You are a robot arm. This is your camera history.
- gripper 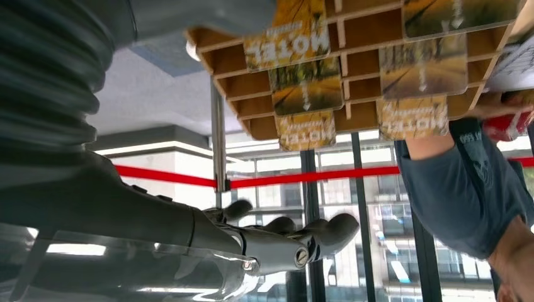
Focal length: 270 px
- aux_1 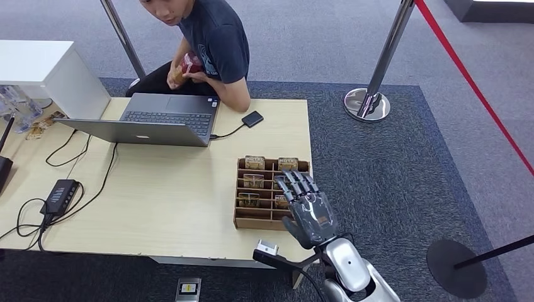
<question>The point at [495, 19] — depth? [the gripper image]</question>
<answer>Roughly 15.8 centimetres from the viewpoint.</answer>
